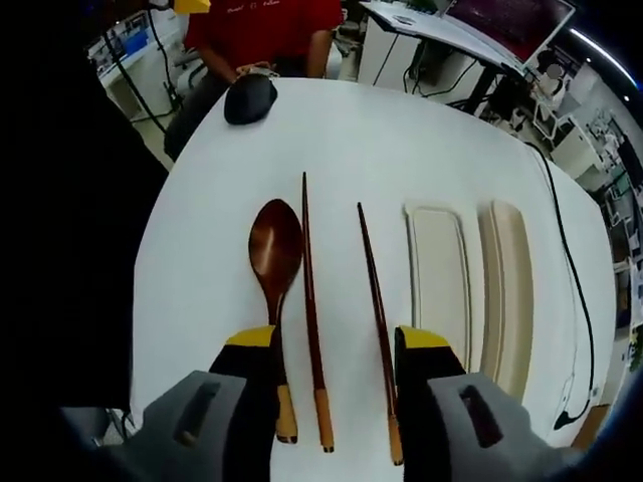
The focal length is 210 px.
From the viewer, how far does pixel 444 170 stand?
0.662 ft

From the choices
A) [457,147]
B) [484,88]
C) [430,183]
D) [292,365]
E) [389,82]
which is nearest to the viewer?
[292,365]

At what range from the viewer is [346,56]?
1831 millimetres

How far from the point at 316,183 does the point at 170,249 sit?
14.6 centimetres

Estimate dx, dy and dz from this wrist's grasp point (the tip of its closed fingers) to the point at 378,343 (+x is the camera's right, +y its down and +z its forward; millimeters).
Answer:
(21, 22, 7)

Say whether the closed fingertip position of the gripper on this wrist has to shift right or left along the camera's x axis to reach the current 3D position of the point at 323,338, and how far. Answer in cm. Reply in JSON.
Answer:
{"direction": "left", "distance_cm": 1.8}

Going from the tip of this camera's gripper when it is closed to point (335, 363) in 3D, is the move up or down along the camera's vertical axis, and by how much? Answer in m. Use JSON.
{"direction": "down", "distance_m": 0.033}

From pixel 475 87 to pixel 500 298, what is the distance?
0.552m

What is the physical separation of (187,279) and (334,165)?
0.164m

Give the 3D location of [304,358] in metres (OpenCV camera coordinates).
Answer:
(-0.019, 0.085, 0.127)

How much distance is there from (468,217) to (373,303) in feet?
0.426

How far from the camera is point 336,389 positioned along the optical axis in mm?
120

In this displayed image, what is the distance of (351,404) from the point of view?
0.115m

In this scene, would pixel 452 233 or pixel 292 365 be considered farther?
pixel 452 233

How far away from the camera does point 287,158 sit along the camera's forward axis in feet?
0.626

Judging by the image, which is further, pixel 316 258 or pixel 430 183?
pixel 430 183

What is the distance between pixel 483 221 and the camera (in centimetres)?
17.8

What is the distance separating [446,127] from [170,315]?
37.7cm

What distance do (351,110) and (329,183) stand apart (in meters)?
0.118

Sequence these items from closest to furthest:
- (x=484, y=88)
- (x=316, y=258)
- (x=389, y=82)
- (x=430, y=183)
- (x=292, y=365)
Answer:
(x=292, y=365) → (x=316, y=258) → (x=430, y=183) → (x=484, y=88) → (x=389, y=82)

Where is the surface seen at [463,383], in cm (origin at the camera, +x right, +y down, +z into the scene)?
(4.4, 5.0, 4.8)

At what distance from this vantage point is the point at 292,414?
105 mm

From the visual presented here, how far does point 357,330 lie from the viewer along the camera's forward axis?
13.7 centimetres

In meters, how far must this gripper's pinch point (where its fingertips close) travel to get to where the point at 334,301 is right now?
0.022

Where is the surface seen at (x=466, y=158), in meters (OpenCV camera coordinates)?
(0.166, -0.095, 0.215)

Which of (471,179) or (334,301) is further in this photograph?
(471,179)

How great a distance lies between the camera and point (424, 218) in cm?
17.4
